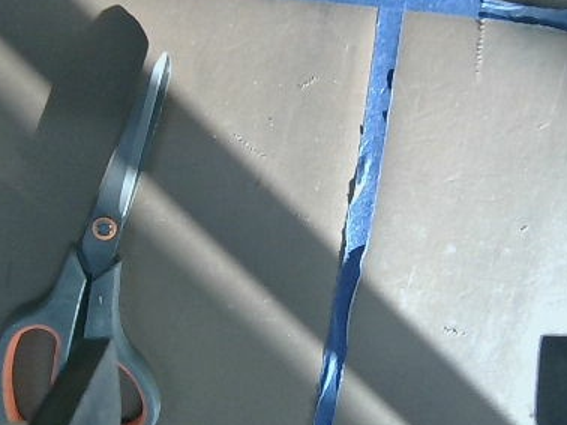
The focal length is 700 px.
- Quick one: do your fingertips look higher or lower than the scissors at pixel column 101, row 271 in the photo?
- Lower
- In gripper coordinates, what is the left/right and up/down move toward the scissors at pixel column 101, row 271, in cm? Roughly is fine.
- Left 9 cm, then down 3 cm
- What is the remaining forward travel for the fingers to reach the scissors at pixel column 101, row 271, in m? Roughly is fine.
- 0.14 m
